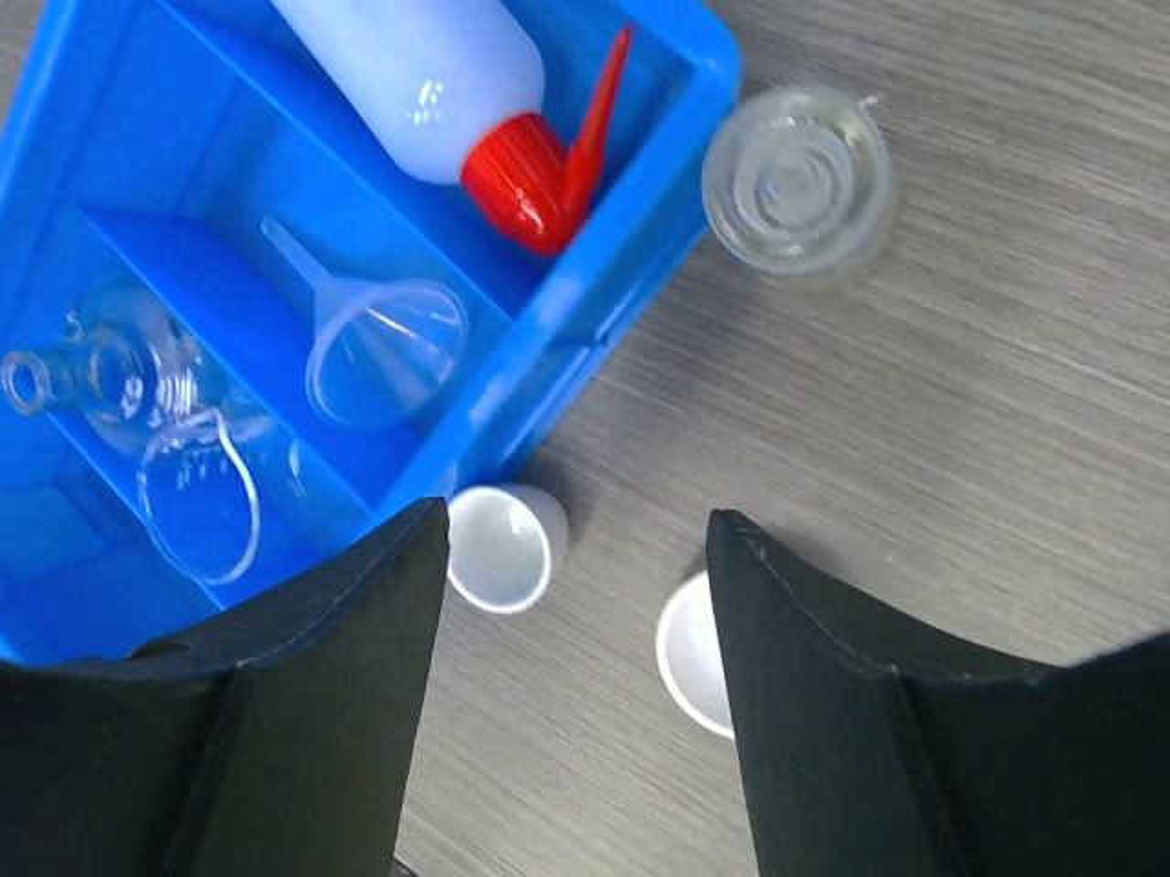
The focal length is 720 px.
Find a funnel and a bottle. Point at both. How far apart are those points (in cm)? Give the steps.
Funnel: at (392, 338), depth: about 26.4 cm
Bottle: at (128, 366), depth: about 26.8 cm
Offset across the image: about 10.1 cm
Depth offset = 26.8 - 26.4 = 0.4 cm
Total distance = sqrt(offset across the image^2 + depth offset^2) = sqrt(10.1^2 + 0.4^2) = 10.1 cm
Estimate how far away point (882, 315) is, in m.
0.23
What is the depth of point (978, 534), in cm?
23.0
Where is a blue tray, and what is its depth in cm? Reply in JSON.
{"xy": [172, 119], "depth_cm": 27.1}
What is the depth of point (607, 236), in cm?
17.1
